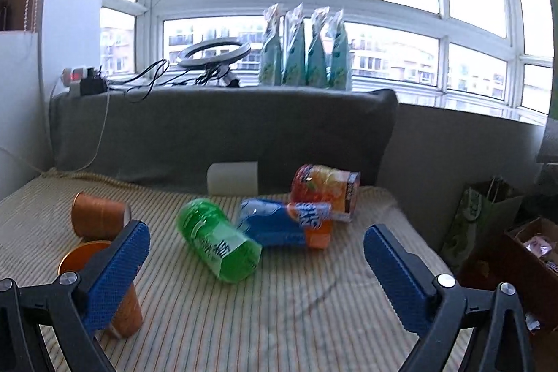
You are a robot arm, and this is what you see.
Prompt: Would the orange-label bottle at column 325, row 188 have to move leftward in the image to sit directly above or below the white cup?
Response: yes

Prompt: If an editor dragged the two together until they overlapped, respecting occlusion by depth, which of the blue-orange bottle at column 285, row 228 or the white cup would stay fully visible?
Response: the blue-orange bottle

Prompt: To bring the camera into contact with one of the white cup or the green bottle at column 218, row 243, which needs more travel?
Response: the white cup

Prompt: Which direction, left or right, must x grow across the image so that the orange-label bottle at column 325, row 188 gets a larger x than the white cup?
Response: right

Prompt: Compared with the green bottle at column 218, row 243, does the white cup have more room between it and the photo's top edge?
Response: no

